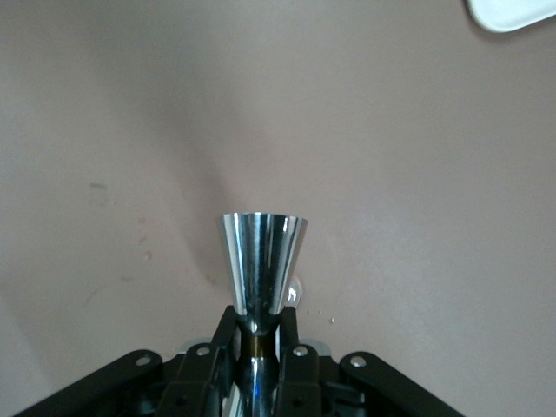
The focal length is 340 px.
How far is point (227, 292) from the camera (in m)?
0.39
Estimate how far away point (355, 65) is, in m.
0.34
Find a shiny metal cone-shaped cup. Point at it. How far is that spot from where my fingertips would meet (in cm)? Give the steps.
Where the fingertips would meet: pixel (259, 339), depth: about 16.4 cm
Shiny metal cone-shaped cup: pixel (261, 241), depth: about 13.1 cm
Forward = object depth - fingertip depth = 13.1 - 16.4 = -3.3 cm
Right of the fingertips: about 0.3 cm
Down from the fingertips: about -5.1 cm
Distance = sqrt(forward^2 + right^2 + down^2) = sqrt((-3.3)^2 + 0.3^2 + (-5.1)^2) = 6.1 cm
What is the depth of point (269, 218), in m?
0.13
